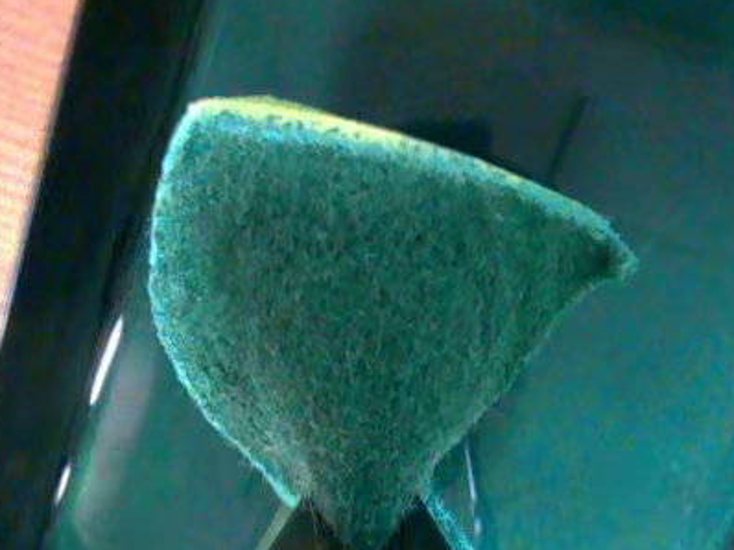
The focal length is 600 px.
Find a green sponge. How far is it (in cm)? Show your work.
Location: (369, 264)
Endpoints: (155, 205), (474, 422)
Apparent size = sqrt((474 - 155)^2 + (422 - 205)^2) = 386 px
Actual size ≈ 5.8 cm
Distance from the camera = focal length * actual size / apparent size = 600 * 5.8 / 386 = 9.0 cm
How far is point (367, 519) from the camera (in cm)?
8.5
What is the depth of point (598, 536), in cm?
16.0
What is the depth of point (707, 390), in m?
0.148
